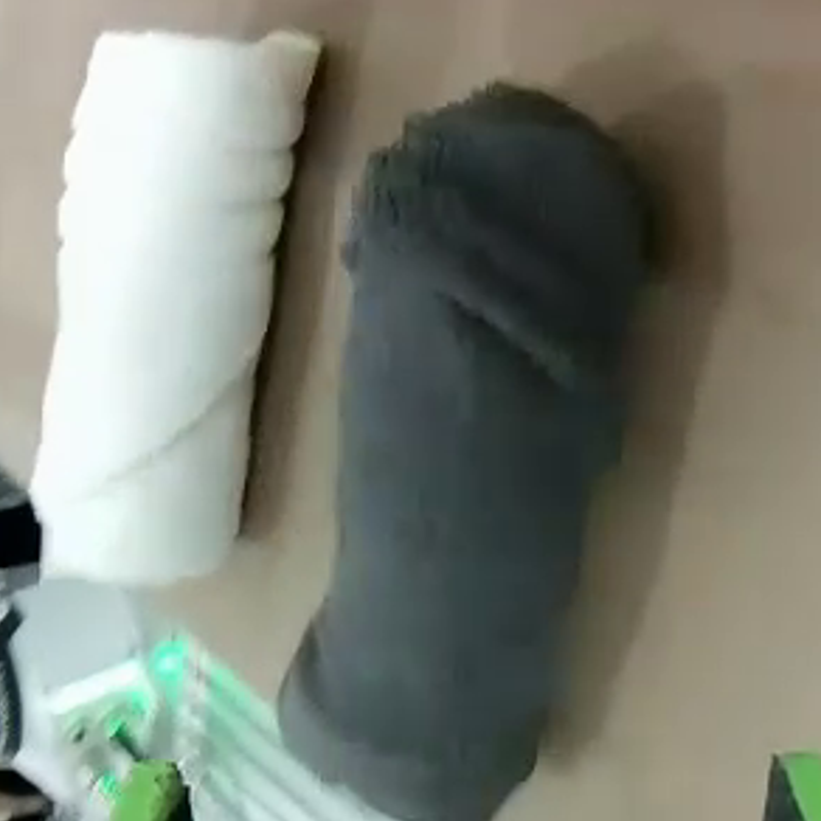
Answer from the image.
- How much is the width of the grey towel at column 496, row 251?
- 6.7 centimeters
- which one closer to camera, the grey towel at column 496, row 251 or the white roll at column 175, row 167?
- the grey towel
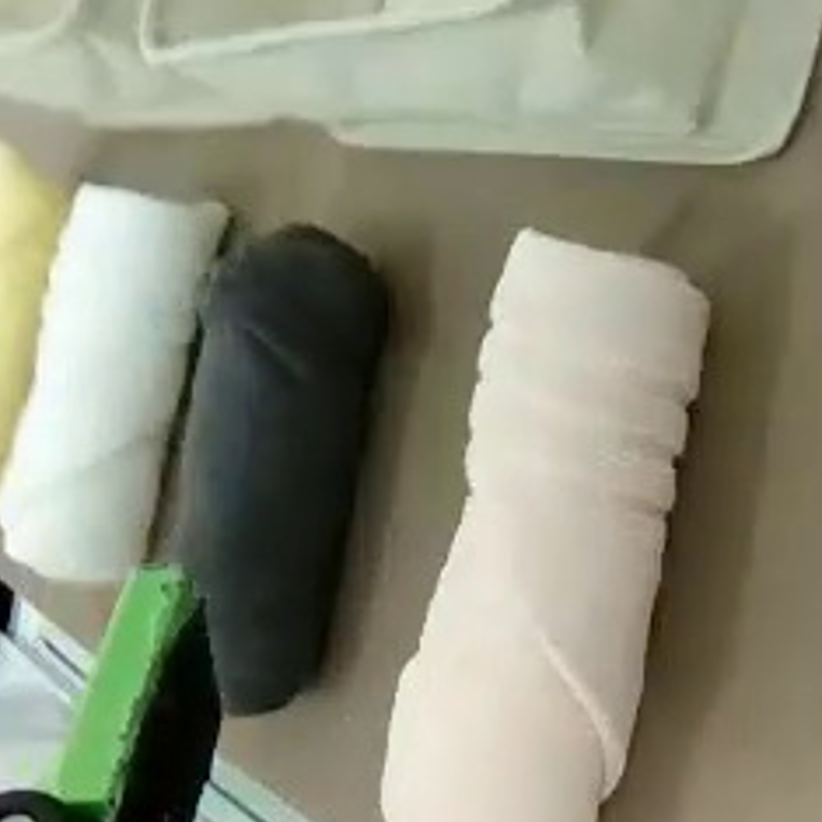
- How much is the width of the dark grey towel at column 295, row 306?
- 7.4 centimeters
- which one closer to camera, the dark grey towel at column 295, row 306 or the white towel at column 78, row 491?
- the dark grey towel
